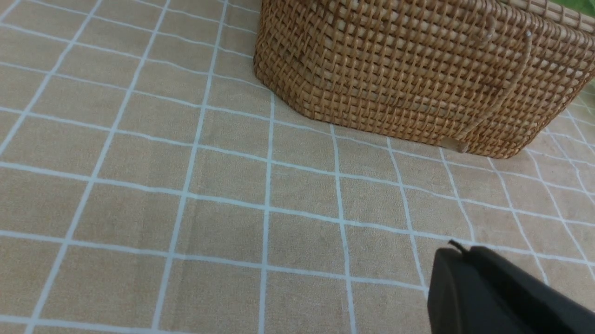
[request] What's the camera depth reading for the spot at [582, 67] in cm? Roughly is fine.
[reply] 29 centimeters
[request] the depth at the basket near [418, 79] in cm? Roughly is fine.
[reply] 29 centimeters
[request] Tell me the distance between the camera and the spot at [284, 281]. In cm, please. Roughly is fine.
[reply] 21 centimeters
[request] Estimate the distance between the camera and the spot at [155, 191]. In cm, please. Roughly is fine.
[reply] 23 centimeters
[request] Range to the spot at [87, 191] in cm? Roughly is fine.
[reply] 22 centimeters
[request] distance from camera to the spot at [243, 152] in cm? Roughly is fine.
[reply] 27 centimeters
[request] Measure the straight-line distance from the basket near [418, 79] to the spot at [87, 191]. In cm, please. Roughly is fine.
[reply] 22 centimeters
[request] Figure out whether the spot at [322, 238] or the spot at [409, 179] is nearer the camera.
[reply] the spot at [322, 238]
